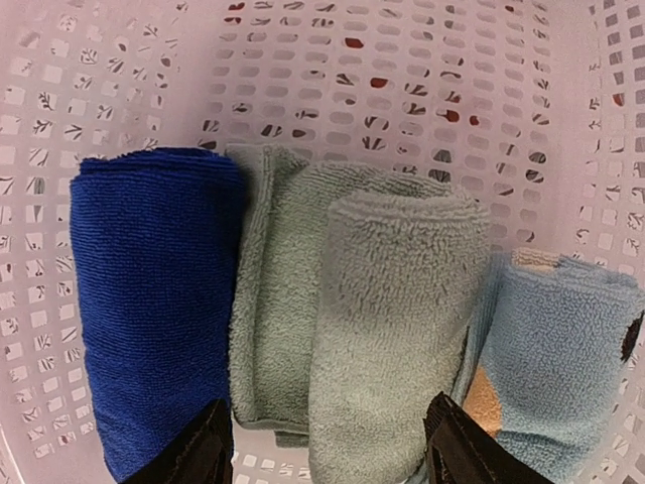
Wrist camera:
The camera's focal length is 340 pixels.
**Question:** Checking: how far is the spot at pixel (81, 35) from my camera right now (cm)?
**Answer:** roughly 16.4 cm

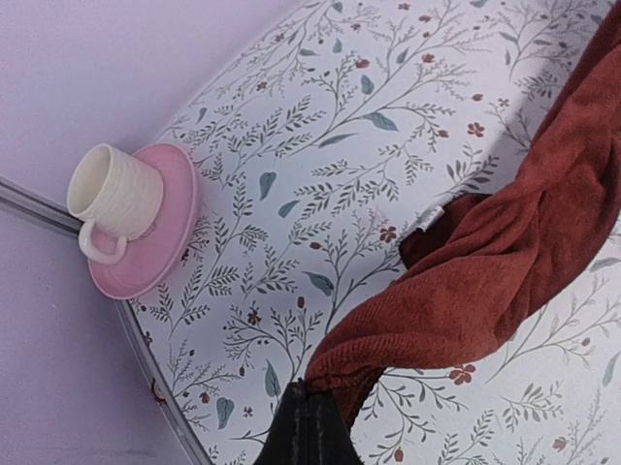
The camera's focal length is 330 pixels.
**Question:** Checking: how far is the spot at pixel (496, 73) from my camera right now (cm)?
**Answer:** roughly 27.3 cm

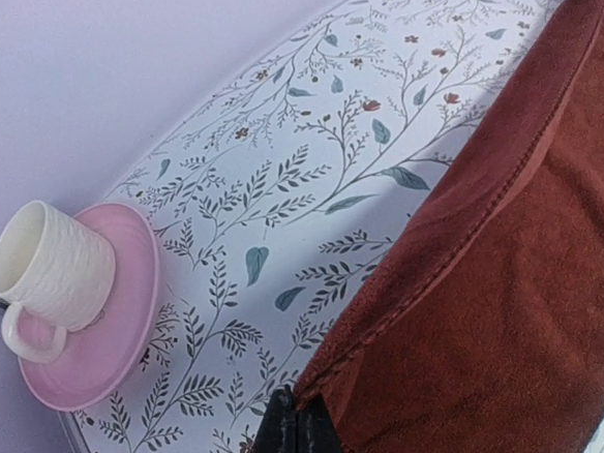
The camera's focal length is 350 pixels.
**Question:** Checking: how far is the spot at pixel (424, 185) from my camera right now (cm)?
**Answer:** roughly 24.9 cm

